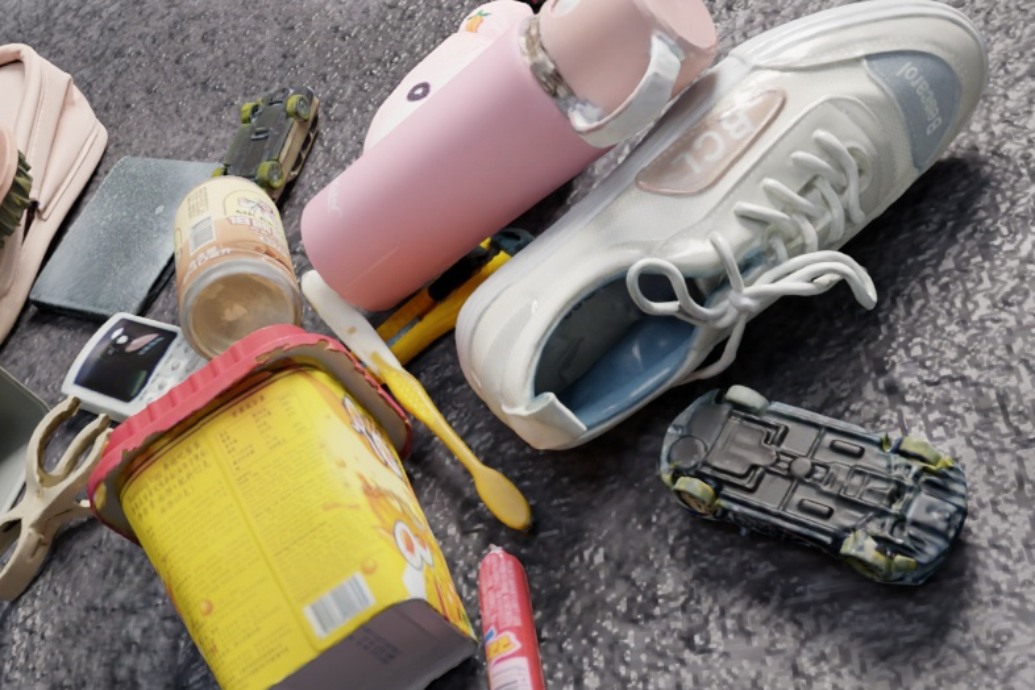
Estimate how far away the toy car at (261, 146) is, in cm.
70.0
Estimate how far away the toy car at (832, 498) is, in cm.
42.0
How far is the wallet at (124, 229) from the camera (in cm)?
73.2
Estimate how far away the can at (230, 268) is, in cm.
61.2
